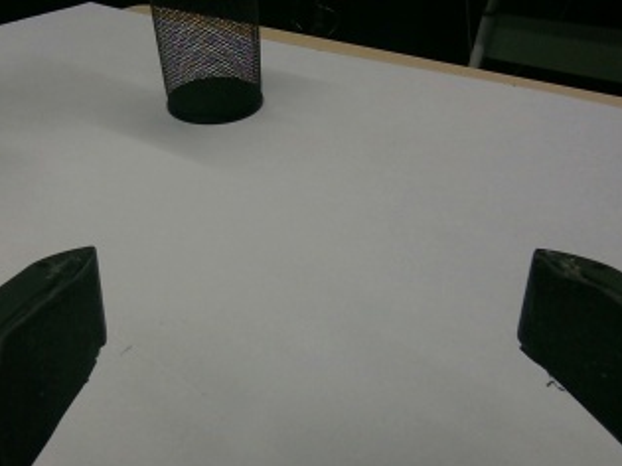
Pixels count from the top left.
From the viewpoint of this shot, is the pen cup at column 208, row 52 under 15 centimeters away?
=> no
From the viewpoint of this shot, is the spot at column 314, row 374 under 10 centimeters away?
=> no
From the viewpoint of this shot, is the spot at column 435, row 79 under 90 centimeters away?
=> yes
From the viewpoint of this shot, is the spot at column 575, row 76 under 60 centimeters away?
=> no
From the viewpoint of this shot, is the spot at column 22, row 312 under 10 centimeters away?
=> yes
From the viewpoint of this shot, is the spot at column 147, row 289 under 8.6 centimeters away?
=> no
